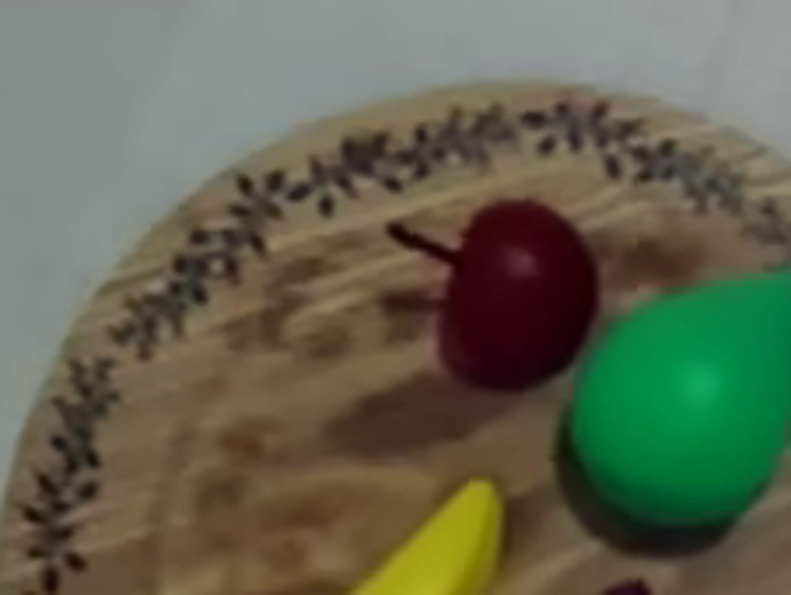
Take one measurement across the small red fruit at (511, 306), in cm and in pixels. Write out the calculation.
Physical size ~ 5.8 cm
Endpoints: (484, 207), (532, 383)
Apparent size = sqrt((532 - 484)**2 + (383 - 207)**2) = 182 px
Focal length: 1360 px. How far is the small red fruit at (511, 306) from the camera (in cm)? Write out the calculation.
Depth = focal length * physical size / apparent size = 1360 * 5.8 / 182 = 43.3 cm
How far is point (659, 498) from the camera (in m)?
0.371
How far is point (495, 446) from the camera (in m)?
0.434
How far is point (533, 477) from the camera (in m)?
0.428
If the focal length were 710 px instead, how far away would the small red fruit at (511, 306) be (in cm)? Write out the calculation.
Depth = focal length * physical size / apparent size = 710 * 5.8 / 182 = 22.6 cm
